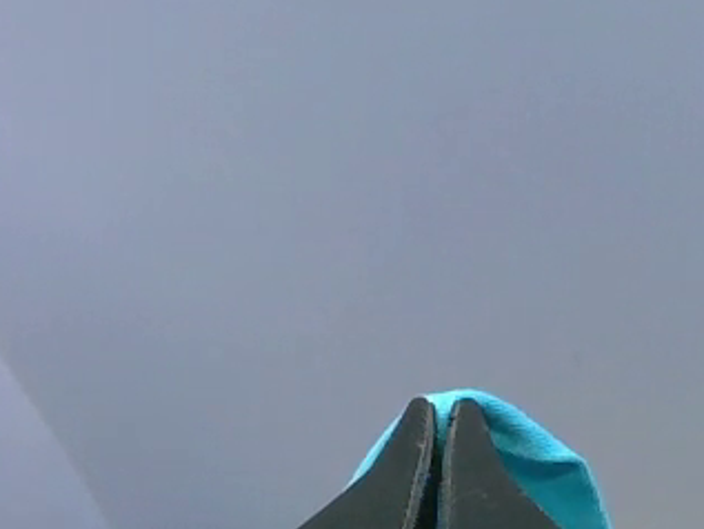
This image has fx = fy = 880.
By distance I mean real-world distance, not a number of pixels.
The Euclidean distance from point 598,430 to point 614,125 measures 29.2 cm.
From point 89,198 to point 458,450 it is 81.0 cm.
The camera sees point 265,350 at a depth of 88.5 cm.
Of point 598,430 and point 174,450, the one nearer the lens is point 598,430.
